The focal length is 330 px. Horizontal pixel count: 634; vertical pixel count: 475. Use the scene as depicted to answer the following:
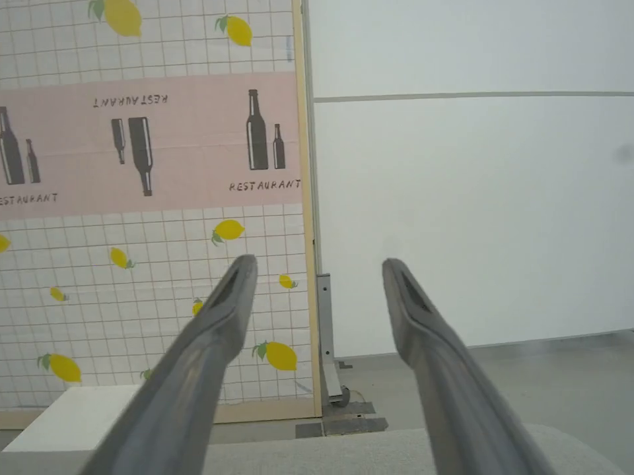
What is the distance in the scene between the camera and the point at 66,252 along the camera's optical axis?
80.1cm

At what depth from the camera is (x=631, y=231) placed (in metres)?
1.092

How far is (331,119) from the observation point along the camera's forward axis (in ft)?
3.107

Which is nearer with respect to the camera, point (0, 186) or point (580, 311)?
point (0, 186)

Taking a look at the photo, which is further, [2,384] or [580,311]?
[580,311]

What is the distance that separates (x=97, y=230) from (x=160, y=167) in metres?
0.231

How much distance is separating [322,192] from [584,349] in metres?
1.142

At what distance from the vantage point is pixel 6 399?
0.873m

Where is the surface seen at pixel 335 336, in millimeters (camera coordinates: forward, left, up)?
(1088, -64, -330)

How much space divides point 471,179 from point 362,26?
1.815 ft

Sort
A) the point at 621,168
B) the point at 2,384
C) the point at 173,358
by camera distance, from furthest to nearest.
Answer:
the point at 621,168 > the point at 2,384 > the point at 173,358

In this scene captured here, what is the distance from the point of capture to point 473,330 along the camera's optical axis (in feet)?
3.680

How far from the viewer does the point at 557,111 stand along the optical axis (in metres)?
0.992

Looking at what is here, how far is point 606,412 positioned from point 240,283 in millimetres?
1254

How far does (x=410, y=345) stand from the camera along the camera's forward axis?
85 millimetres

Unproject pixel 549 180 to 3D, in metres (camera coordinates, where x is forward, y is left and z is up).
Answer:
(1.034, -0.739, 0.182)

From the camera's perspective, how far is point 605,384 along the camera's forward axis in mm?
1005

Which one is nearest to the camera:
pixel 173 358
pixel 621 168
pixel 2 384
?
pixel 173 358

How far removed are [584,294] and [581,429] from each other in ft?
1.562

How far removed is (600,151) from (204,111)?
1.207 m

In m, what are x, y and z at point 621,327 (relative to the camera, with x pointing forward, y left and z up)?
(1.164, -1.106, -0.328)

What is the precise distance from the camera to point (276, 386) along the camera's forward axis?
91.0cm

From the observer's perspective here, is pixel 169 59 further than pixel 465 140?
No
